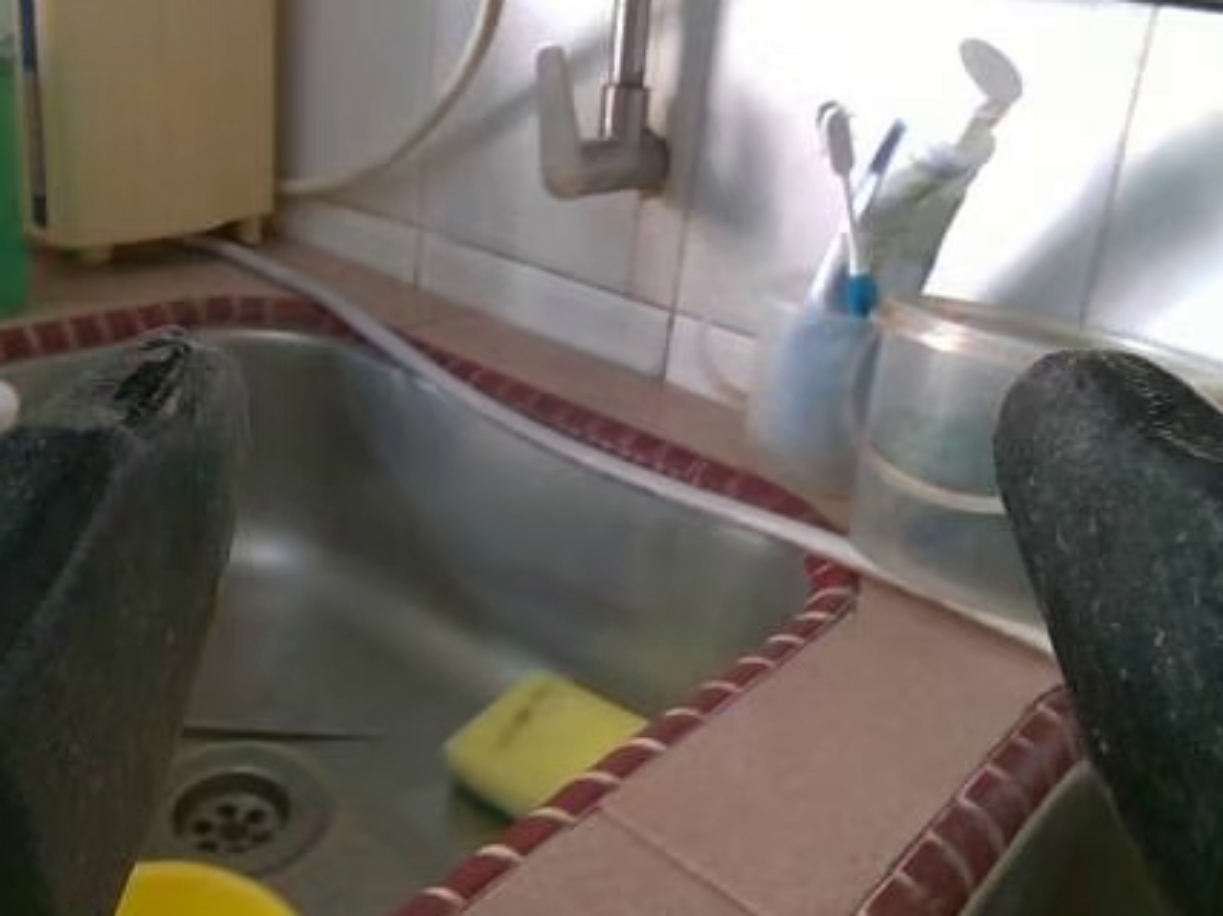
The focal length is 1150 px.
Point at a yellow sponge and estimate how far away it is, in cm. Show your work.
Pixel: (544, 733)
Endpoints: (471, 788), (594, 693)
Span in pixels = √((594 - 471)² + (788 - 693)²) = 155 px
True span ≈ 7.1 cm
Distance from the camera = focal length × true span / span in pixels = 1150 × 7.1 / 155 = 52.7 cm
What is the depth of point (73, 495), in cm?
6.9
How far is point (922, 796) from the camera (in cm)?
31.2
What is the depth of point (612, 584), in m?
0.529
